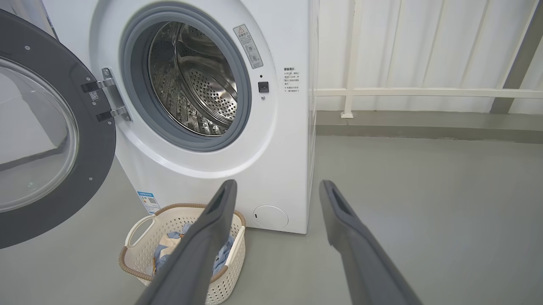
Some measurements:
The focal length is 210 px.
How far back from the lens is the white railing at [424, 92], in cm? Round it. 107
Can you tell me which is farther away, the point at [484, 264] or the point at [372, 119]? point at [372, 119]
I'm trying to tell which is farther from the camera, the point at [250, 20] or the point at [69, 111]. point at [69, 111]
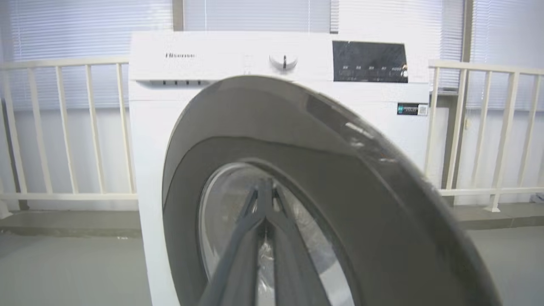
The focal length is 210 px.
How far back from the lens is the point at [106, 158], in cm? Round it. 119
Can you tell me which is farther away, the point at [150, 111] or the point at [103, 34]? point at [103, 34]
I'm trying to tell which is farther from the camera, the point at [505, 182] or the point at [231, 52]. point at [505, 182]
